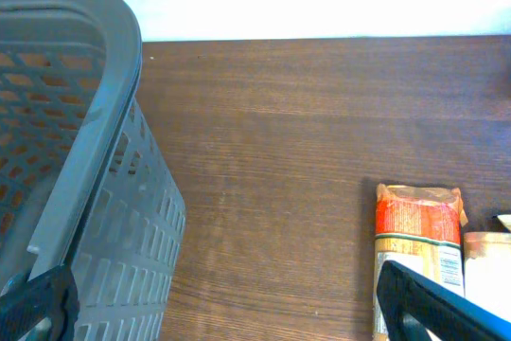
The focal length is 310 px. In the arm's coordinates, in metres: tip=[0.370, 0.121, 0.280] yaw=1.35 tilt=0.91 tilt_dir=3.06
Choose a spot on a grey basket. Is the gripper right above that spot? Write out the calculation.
Grey basket: at (8, 189)
Going straight down, the gripper lands at: (270, 306)
Error right in the picture ≈ -0.338 m
Error up in the picture ≈ 0.136 m
Picture right, in the arm's axes = (cos(yaw), sin(yaw)) = (cos(1.35), sin(1.35)) = (0.219, 0.976)
Picture up, in the arm's axes = (-sin(yaw), cos(yaw)) = (-0.976, 0.219)
Move = error right · picture right + error up · picture up = -0.338 · (0.219, 0.976) + 0.136 · (-0.976, 0.219) = (-0.207, -0.300) m
Goal = tip + move = (0.370, 0.121) + (-0.207, -0.300) = (0.163, -0.179) m
Distance to move = √((-0.207)² + (-0.300)²) = 0.364 m
Lined up (within 0.02 m)? 0.364 ≥ 0.02, so no
